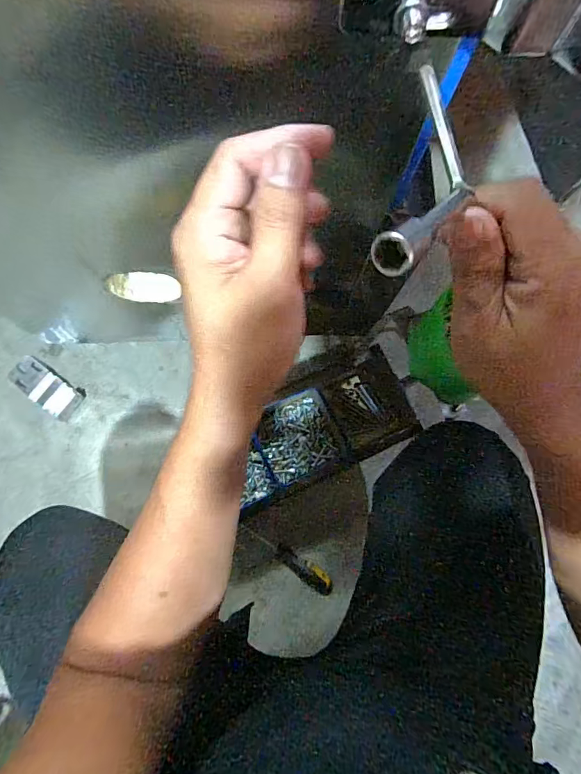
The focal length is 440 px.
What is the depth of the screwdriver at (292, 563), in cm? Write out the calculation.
Edge pixels: (242, 524), (328, 595)
Physical size across the line of sight ≈ 18.8 cm
Size in pixels = √((328 - 242)² + (595 - 524)²) = 112 px
Distance from the camera = focal length × physical size / size in pixels = 440 × 18.8 / 112 = 73.9 cm
